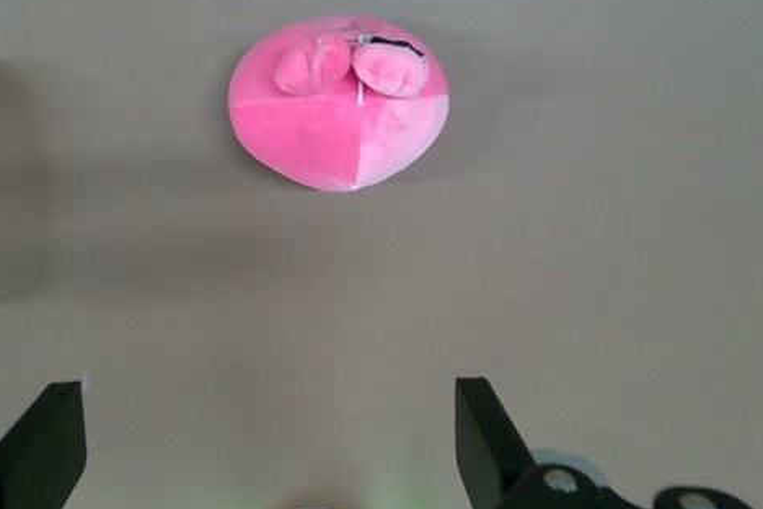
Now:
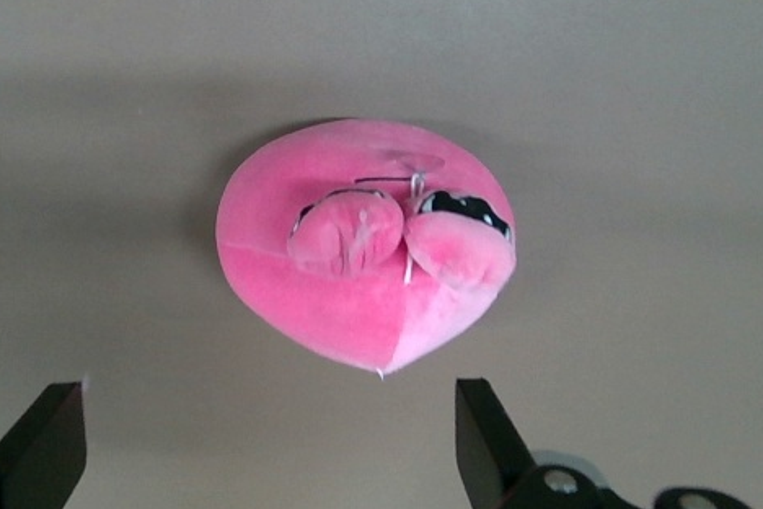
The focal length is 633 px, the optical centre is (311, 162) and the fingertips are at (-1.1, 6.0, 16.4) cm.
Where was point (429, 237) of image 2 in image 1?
[367, 58]
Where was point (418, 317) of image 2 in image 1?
[371, 129]
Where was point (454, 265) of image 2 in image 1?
[384, 73]
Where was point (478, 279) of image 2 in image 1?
[401, 82]
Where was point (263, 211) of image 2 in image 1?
[260, 66]
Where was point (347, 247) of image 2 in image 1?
[311, 62]
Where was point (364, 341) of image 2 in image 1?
[336, 154]
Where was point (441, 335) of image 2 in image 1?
[390, 147]
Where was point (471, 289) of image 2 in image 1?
[401, 97]
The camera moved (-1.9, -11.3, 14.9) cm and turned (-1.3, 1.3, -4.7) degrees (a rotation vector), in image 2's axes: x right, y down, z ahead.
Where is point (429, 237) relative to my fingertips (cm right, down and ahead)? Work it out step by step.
Match in image 1: (367, 58)
Lens distortion: small
Without the rotation = (367, 58) rotated by (1.3, -1.3, 4.7) degrees = (362, 48)
Disparity in y = 48 − 237 = -189 px
Pixels from centre = 48 − 162 = -114 px
Depth = (focal length × move down − pixels from centre × move ahead) ÷ disparity = (633 × (-11.3) − (-114) × 14.9) ÷ (-189) = (-7152.9 − (-1698.6)) ÷ (-189) = -5454.3 ÷ (-189) = 28.9 cm
Right of the camera = (x − centre x) × depth ÷ focal length = (429 − 311) × 28.9 ÷ 633 = 5.4 cm
Down from the camera = (y − centre y) × depth ÷ focal length = (237 − 162) × 28.9 ÷ 633 = 3.4 cm
Offset = (right, down, depth) − fingertips = (5.4, 3.4, 28.9) − (-1.1, 6.0, 16.4) = (6.5, -2.6, 12.5) cm
If I closed now, would that point be between the fingertips? no
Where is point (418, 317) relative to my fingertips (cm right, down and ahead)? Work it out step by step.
Match in image 1: (371, 129)
Lens distortion: small
Without the rotation = (371, 129) rotated by (1.3, -1.3, 4.7) degrees = (360, 119)
Disparity in y = 119 − 317 = -198 px
Pixels from centre = 119 − 162 = -43 px
Depth = (focal length × move down − pixels from centre × move ahead) ÷ disparity = (633 × (-11.3) − (-43) × 14.9) ÷ (-198) = (-7152.9 − (-640.7)) ÷ (-198) = -6512.2 ÷ (-198) = 32.9 cm
Right of the camera = (x − centre x) × depth ÷ focal length = (418 − 311) × 32.9 ÷ 633 = 5.6 cm
Down from the camera = (y − centre y) × depth ÷ focal length = (317 − 162) × 32.9 ÷ 633 = 8.1 cm
Offset = (right, down, depth) − fingertips = (5.6, 8.1, 32.9) − (-1.1, 6.0, 16.4) = (6.7, 2.1, 16.5) cm
If I closed now, would that point be between the fingertips? no
